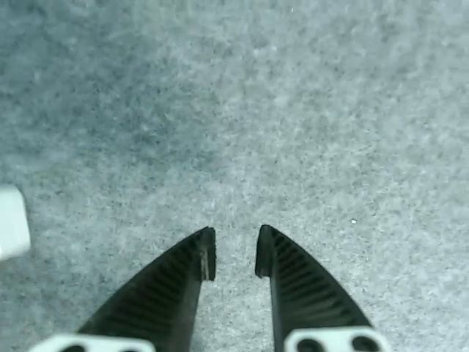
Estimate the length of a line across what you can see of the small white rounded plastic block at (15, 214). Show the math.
Real size ≈ 3.3 cm
Edges: (15, 186), (15, 256)
Size in the image = 256 - 186 = 70 px
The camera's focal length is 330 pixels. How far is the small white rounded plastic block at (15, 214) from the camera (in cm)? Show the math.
Depth = focal length · real size / size in the image = 330 · 3.3 / 70 = 15.6 cm
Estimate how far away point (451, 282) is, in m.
0.178
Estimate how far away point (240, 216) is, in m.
0.162
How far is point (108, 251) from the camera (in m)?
0.166
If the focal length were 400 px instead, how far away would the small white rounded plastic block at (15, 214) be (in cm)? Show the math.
Depth = focal length · real size / size in the image = 400 · 3.3 / 70 = 18.9 cm
